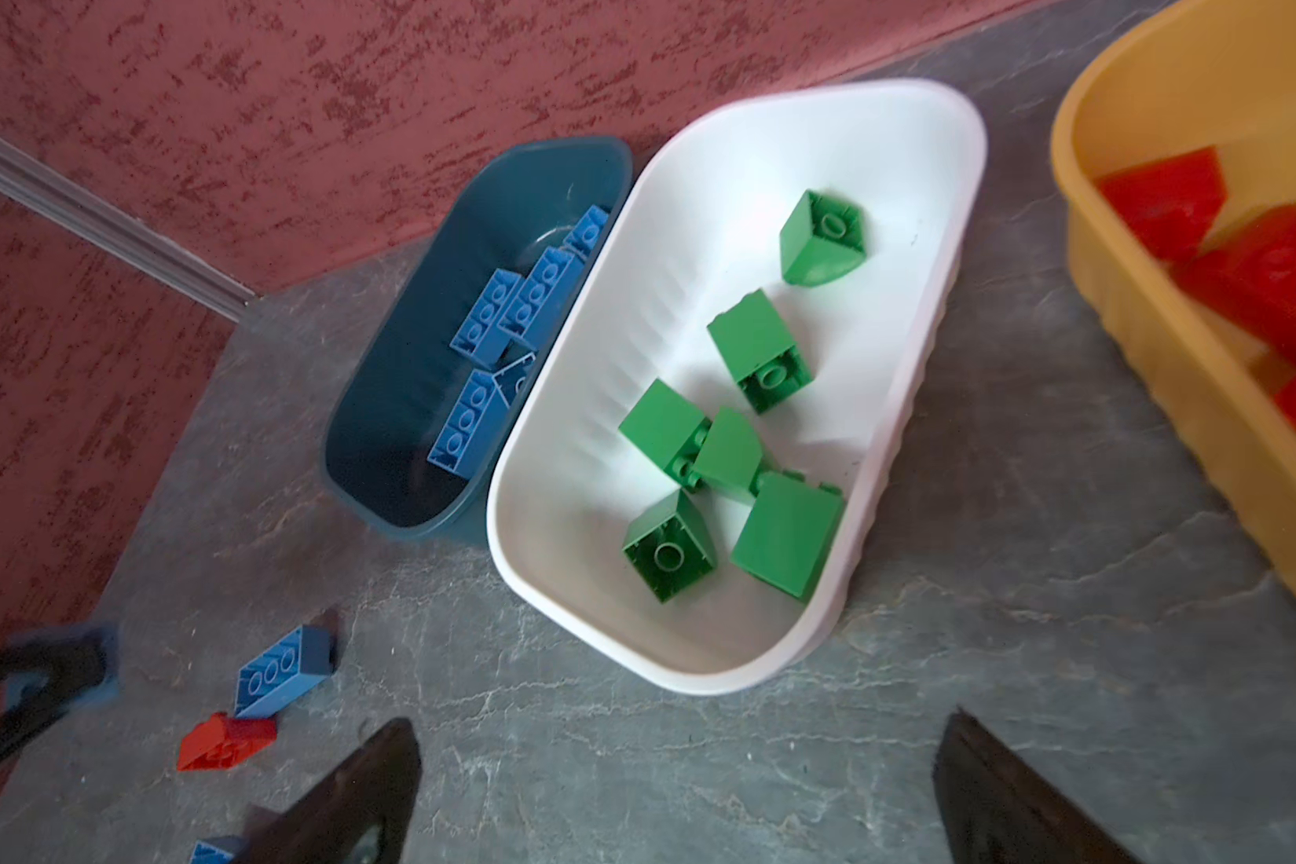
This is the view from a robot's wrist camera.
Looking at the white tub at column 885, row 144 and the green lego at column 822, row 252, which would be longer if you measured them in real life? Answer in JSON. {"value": "white tub"}
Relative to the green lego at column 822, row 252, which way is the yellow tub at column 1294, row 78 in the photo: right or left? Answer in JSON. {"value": "right"}
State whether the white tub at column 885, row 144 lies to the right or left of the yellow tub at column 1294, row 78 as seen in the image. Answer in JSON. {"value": "left"}
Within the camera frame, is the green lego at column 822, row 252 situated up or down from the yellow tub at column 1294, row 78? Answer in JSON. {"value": "down"}
